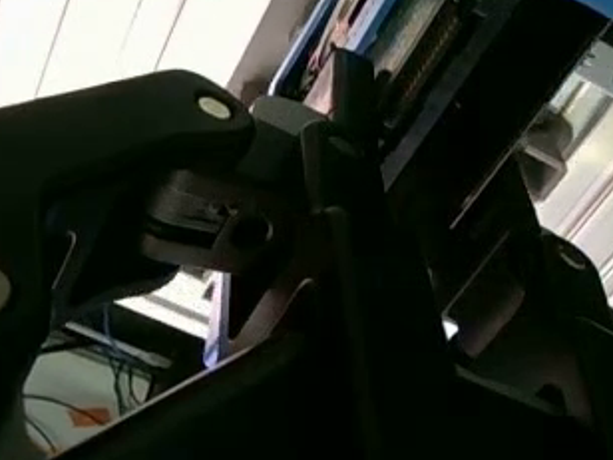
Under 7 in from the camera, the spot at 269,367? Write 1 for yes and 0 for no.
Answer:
1
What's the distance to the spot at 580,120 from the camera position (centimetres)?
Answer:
48.6 cm
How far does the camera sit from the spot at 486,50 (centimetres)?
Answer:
12.1 cm
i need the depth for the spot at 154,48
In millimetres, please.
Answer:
487 mm
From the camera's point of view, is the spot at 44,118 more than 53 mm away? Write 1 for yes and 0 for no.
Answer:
1
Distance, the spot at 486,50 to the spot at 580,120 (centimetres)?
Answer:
39.5 cm
